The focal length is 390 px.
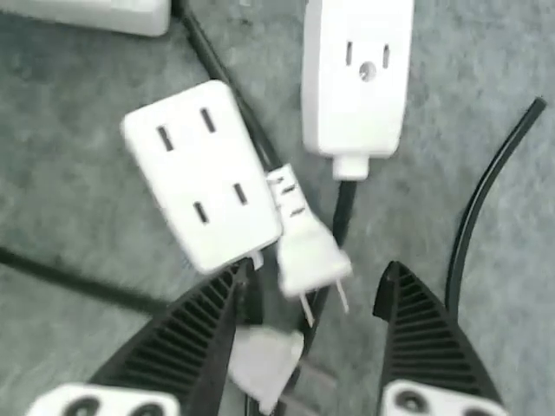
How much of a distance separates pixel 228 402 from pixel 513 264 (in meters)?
0.135

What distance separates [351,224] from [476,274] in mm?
64

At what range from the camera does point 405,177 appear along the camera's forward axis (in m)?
0.158

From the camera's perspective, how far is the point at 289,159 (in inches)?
5.65

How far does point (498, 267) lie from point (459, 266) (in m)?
0.021

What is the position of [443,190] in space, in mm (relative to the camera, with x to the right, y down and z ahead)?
(70, -5, 164)

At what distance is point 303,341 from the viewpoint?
0.149 meters

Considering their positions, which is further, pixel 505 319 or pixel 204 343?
pixel 505 319

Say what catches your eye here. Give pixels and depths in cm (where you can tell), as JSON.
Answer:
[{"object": "white double outlet block", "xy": [201, 185]}, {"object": "white two-prong plug", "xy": [303, 247], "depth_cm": 13.2}, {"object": "white single socket", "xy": [357, 73]}]

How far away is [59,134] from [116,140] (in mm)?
17

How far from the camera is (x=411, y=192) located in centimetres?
15.9

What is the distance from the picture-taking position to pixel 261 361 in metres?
0.138

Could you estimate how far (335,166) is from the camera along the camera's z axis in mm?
133

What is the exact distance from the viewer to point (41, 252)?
12.5 centimetres

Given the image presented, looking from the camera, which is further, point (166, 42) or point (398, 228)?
point (398, 228)

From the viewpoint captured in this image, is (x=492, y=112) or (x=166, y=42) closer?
(x=166, y=42)

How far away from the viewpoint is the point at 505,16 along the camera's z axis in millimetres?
168

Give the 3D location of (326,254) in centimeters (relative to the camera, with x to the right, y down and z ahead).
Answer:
(1.8, 1.7, 13.4)
